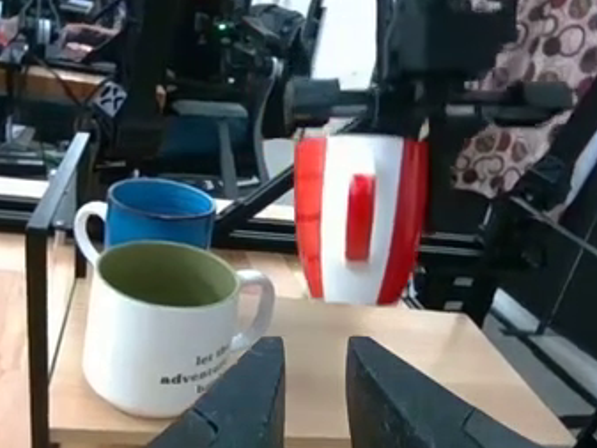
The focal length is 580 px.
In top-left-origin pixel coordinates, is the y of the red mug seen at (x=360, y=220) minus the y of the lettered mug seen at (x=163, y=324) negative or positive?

Negative

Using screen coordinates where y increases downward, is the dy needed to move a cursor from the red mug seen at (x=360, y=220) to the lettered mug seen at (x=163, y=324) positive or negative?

Positive

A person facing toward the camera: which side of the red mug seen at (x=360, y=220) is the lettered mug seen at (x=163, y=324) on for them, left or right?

Right

